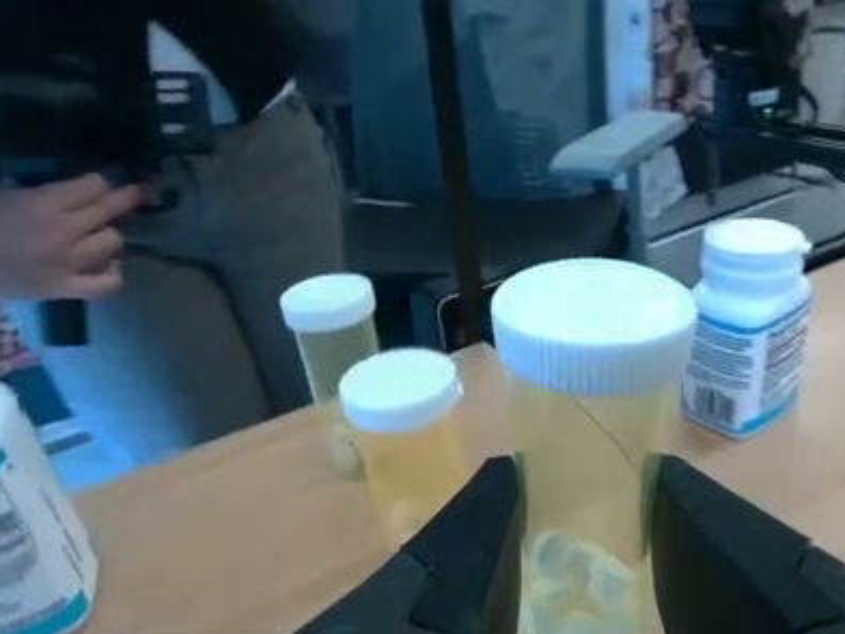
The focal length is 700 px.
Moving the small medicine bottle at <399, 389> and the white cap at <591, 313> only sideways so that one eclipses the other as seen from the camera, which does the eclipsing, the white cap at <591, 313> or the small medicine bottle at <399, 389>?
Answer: the white cap
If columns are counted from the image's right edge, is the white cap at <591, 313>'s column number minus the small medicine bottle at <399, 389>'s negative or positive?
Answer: negative
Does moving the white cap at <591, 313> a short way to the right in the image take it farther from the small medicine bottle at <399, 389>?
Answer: yes
